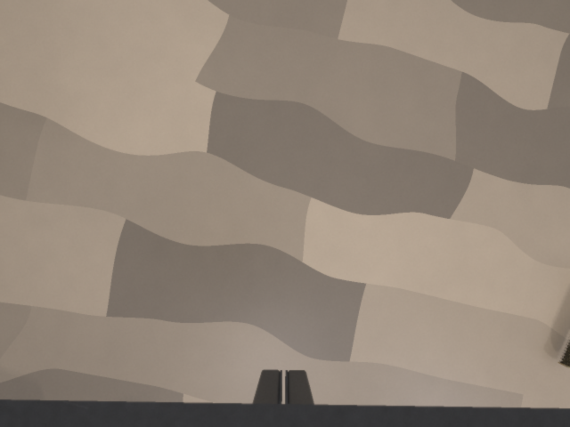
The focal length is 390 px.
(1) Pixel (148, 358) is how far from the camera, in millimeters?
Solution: It's roughly 245 millimeters from the lens.
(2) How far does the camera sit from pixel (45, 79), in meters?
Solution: Approximately 0.230 meters.
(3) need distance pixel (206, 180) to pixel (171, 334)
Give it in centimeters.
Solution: Roughly 10.0 centimeters.
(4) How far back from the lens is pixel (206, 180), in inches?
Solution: Pixel (206, 180) sits about 9.7 inches away.
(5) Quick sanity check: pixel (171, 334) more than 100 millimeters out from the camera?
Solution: yes
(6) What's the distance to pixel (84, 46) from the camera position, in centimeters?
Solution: It's roughly 23.3 centimeters from the lens.
